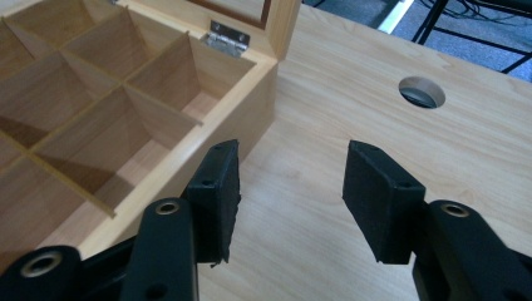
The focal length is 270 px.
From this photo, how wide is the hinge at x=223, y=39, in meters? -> 0.018 m
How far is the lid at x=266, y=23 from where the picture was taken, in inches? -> 7.7 in
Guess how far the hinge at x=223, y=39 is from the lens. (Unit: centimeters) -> 21.7 cm
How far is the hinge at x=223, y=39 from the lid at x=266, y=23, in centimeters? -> 4.0 cm
